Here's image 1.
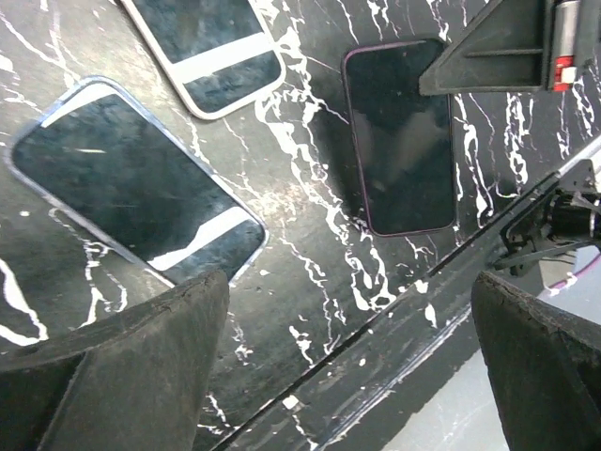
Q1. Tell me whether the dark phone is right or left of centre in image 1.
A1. right

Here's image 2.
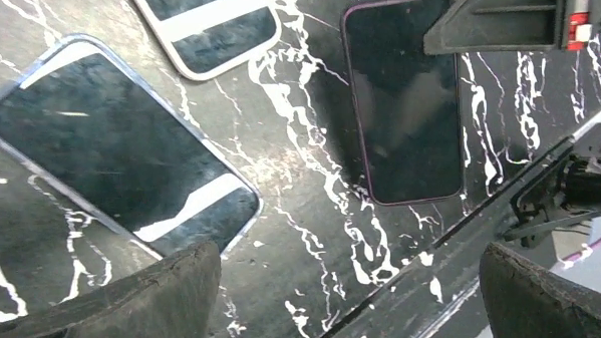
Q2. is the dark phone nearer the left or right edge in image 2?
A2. right

